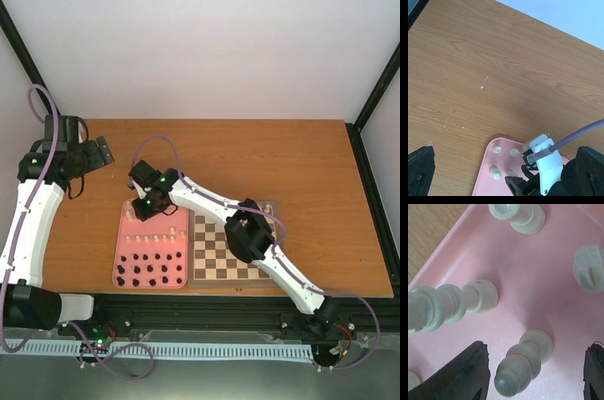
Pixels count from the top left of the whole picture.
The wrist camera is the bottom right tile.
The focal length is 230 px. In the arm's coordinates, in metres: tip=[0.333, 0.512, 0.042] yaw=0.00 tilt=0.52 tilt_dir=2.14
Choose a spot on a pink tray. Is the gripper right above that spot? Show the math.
Pink tray: at (541, 286)
Going straight down, the gripper lands at: (538, 356)
Error right in the picture ~ -0.004 m
Error up in the picture ~ 0.027 m
Picture right, in the arm's axes = (cos(yaw), sin(yaw)) = (cos(0.00), sin(0.00)) = (1.000, 0.000)
Picture up, in the arm's axes = (-sin(yaw), cos(yaw)) = (0.000, 1.000)
Move = error right * picture right + error up * picture up = -0.004 * (1.000, 0.000) + 0.027 * (0.000, 1.000) = (-0.004, 0.027) m
Target = tip + move = (0.333, 0.512) + (-0.004, 0.027) = (0.329, 0.539) m
Distance to move = sqrt((-0.004)**2 + 0.027**2) = 0.027 m
Lined up (within 0.02 m)? 0.027 >= 0.02, so no
